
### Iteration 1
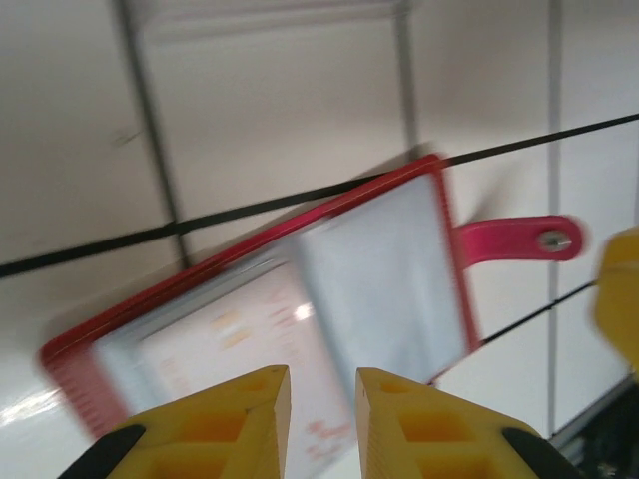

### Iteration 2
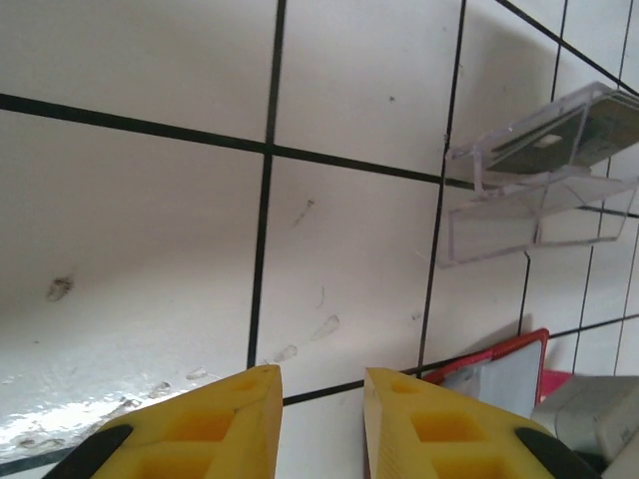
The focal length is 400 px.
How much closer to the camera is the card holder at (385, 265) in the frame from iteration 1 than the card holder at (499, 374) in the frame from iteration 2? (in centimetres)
8.4 centimetres
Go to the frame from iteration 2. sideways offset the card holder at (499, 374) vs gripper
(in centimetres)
11.1 centimetres right
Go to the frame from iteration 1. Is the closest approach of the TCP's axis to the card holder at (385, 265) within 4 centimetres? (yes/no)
yes
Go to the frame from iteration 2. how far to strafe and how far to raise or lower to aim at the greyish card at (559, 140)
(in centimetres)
10.6 centimetres right; 3.5 centimetres up
